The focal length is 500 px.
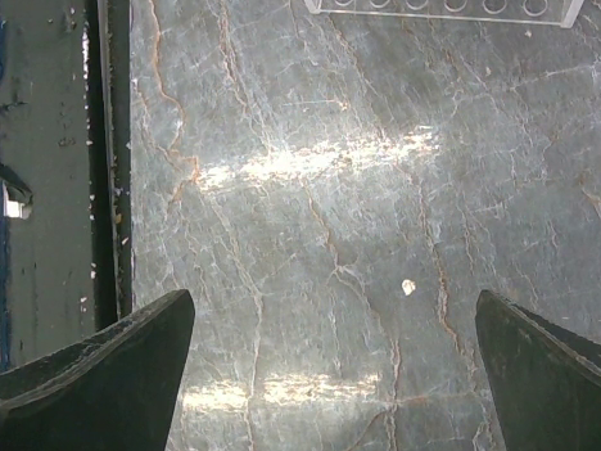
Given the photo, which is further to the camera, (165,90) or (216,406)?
(165,90)

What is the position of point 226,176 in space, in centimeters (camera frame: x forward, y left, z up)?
(27.3, 3.9, 2.6)

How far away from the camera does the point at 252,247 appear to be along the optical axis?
10.36 inches

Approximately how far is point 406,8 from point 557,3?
0.07m

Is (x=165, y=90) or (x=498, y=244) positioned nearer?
(x=498, y=244)

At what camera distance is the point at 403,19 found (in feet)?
0.84

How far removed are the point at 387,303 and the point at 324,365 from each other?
0.04 meters

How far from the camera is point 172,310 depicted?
0.14m

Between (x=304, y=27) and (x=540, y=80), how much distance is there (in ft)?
0.41

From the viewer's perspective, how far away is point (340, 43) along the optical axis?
26.4 centimetres

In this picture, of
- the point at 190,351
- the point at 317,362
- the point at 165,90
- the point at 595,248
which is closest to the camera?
the point at 595,248

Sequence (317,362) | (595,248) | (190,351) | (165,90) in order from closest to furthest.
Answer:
1. (595,248)
2. (317,362)
3. (190,351)
4. (165,90)

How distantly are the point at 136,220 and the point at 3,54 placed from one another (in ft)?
0.47

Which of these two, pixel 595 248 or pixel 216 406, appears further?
pixel 216 406

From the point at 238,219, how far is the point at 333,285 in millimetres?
62

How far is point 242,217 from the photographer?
26.7 centimetres

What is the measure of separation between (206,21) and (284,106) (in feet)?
0.23

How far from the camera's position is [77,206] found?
0.29 metres

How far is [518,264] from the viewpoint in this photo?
0.736ft

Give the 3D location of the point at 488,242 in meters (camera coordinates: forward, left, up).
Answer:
(0.229, -0.088, -0.008)

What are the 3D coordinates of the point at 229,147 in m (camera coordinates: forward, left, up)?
(0.274, 0.038, 0.042)

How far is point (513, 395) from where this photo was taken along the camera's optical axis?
115mm

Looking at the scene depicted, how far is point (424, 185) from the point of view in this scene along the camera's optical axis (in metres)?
0.24
